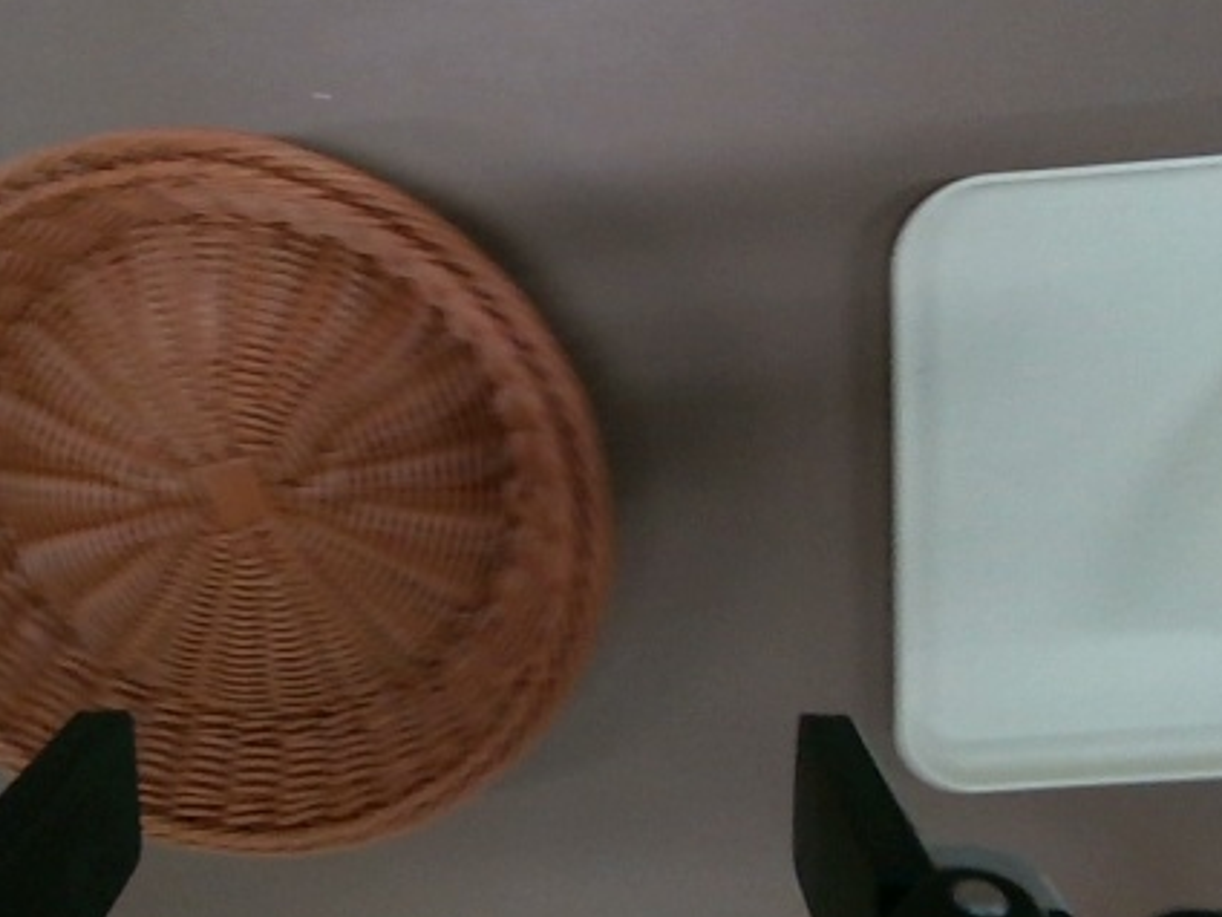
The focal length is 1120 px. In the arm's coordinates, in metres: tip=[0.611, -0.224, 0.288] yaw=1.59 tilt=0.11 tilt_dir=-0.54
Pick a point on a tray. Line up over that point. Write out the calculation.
Tray: pixel (1067, 529)
Where the gripper would land: (556, 352)
Error right in the image: about 0.204 m
Error up in the image: about -0.089 m
Image right, in the arm's axes = (cos(yaw), sin(yaw)) = (cos(1.59), sin(1.59)) = (-0.019, 1.000)
Image up, in the arm's axes = (-sin(yaw), cos(yaw)) = (-1.000, -0.019)
Move = error right * image right + error up * image up = 0.204 * (-0.019, 1.000) + (-0.089) * (-1.000, -0.019) = (0.085, 0.206) m
Target = tip + move = (0.611, -0.224) + (0.085, 0.206) = (0.696, -0.018) m
Distance to move = sqrt(0.085^2 + 0.206^2) = 0.223 m
Lined up before the move (within 0.02 m)? 0.223 >= 0.02, so no
